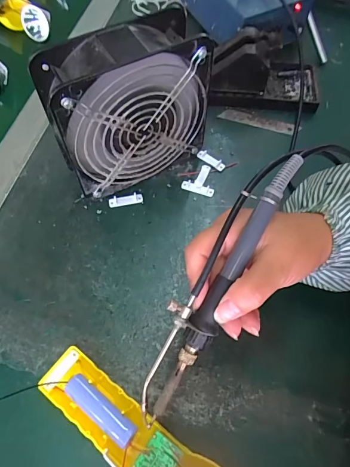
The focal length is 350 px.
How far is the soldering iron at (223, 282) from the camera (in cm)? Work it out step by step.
Opposite edges: (284, 155), (146, 426)
True size across the line of sight ≈ 20.6 cm
Size in pixels = √((284 - 146)² + (426 - 155)²) = 304 px
Distance = focal length · true size / size in pixels = 350 · 20.6 / 304 = 23.7 cm
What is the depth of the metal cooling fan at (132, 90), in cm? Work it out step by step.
Opposite edges: (45, 115), (214, 46)
True size across the line of sight ≈ 18.0 cm
Size in pixels = √((214 - 45)² + (115 - 46)²) = 183 px
Distance = focal length · true size / size in pixels = 350 · 18.0 / 183 = 34.4 cm
